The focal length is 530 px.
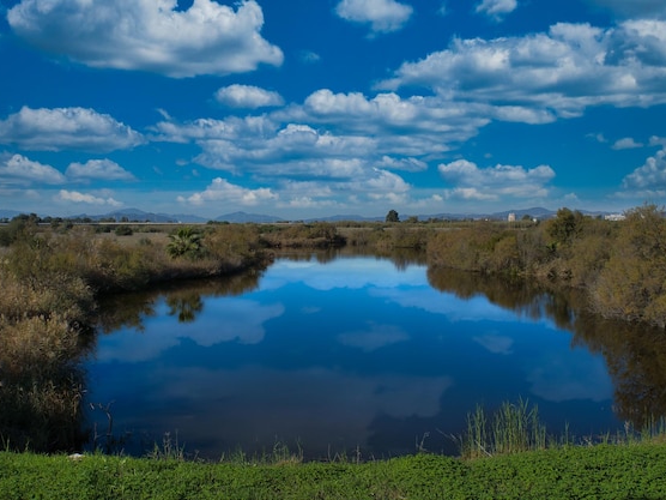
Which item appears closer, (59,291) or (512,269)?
(59,291)

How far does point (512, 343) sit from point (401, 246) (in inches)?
2156

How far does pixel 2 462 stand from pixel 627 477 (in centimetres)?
711

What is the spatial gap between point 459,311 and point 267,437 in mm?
16702

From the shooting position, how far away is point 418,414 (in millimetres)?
11312

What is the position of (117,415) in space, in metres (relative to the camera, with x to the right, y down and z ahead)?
(-4.50, 3.46, 10.93)

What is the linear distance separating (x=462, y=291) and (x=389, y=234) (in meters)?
45.4

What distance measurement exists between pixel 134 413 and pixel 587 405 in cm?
1001

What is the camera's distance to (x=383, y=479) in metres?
6.08

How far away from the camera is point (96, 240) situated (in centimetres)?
3055

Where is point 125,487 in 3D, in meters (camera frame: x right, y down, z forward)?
(-2.22, 2.54, 5.58)

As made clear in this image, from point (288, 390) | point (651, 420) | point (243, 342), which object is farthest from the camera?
point (243, 342)

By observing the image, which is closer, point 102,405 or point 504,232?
point 102,405

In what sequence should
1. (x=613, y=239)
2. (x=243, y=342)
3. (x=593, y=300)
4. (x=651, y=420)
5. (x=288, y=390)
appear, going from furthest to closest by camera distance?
(x=613, y=239) > (x=593, y=300) > (x=243, y=342) > (x=288, y=390) > (x=651, y=420)

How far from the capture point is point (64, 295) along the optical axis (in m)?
18.9

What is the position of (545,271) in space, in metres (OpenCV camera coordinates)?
(14.37, 1.46, 36.10)

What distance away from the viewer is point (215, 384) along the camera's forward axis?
1339 cm

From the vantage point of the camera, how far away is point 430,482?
5.91 metres

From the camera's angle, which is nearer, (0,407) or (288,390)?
(0,407)

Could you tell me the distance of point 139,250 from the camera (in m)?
33.7

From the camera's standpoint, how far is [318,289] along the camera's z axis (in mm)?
31502

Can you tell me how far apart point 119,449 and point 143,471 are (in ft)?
11.9

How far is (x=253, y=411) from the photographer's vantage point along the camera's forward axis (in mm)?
11347
